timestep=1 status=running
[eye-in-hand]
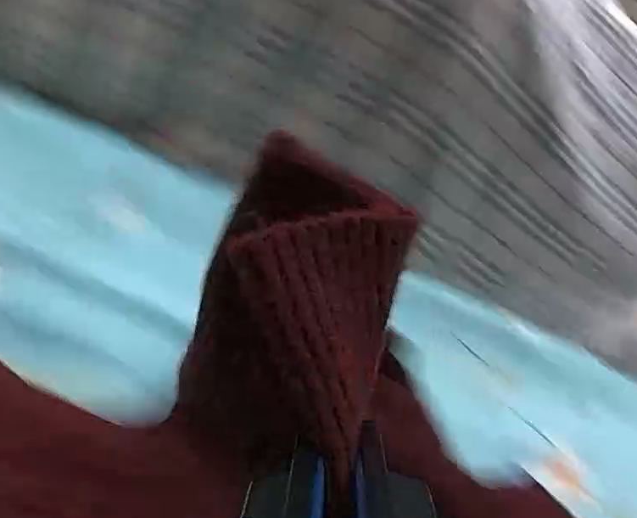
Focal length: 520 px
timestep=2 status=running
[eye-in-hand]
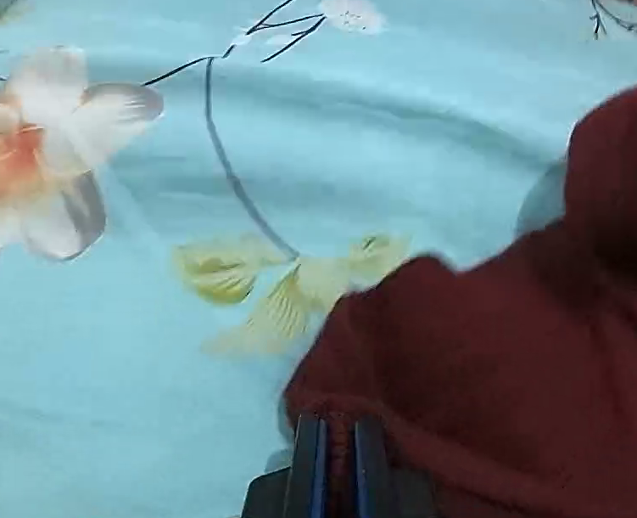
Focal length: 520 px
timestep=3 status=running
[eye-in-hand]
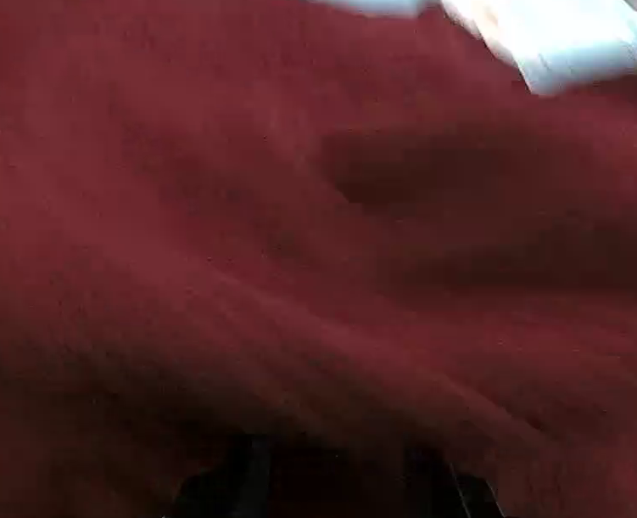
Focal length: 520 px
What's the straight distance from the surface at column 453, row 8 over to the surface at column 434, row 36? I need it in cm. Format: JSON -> {"result_cm": 11.0}
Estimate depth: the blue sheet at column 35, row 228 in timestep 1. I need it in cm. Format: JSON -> {"result_cm": 31.9}
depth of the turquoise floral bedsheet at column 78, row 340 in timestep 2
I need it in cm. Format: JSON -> {"result_cm": 13.5}
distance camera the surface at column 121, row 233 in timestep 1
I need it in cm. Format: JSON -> {"result_cm": 36.4}
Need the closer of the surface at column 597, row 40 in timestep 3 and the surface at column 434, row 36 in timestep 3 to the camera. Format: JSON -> {"result": "surface at column 434, row 36 in timestep 3"}
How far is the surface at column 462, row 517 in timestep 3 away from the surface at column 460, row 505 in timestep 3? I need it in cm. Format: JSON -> {"result_cm": 0.4}
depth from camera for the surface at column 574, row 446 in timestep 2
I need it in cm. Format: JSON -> {"result_cm": 12.0}
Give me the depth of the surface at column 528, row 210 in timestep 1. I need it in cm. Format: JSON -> {"result_cm": 48.6}
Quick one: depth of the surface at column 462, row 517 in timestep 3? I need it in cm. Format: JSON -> {"result_cm": 7.8}
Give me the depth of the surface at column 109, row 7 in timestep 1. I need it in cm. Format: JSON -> {"result_cm": 32.9}
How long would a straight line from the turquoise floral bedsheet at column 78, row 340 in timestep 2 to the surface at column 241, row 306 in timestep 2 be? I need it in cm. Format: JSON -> {"result_cm": 4.8}
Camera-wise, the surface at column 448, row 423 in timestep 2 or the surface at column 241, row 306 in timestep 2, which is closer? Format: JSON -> {"result": "surface at column 448, row 423 in timestep 2"}
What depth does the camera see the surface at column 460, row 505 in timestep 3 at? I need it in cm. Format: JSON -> {"result_cm": 8.2}
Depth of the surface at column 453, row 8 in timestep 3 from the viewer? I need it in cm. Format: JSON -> {"result_cm": 33.6}
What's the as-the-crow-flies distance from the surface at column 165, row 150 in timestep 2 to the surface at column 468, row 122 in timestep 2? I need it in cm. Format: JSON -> {"result_cm": 11.7}
